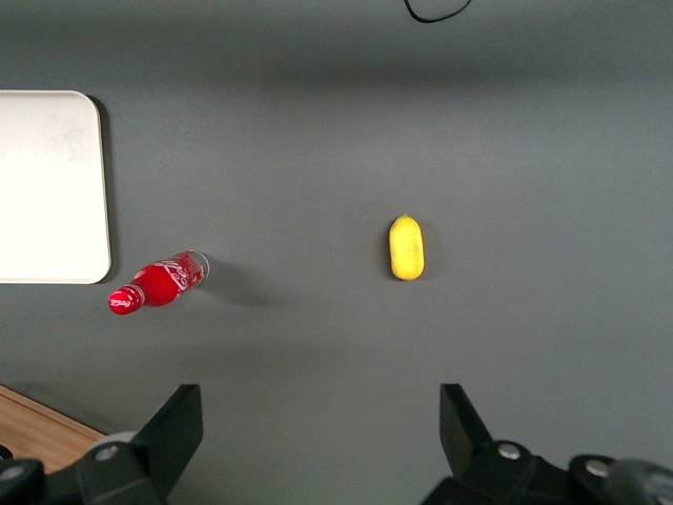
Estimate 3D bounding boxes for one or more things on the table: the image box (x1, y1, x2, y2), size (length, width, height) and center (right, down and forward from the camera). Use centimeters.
1. red coca-cola bottle: [108, 250, 208, 315], [4.8, 4.4, 18.3], [-20.3, 3.0, 49.8] cm

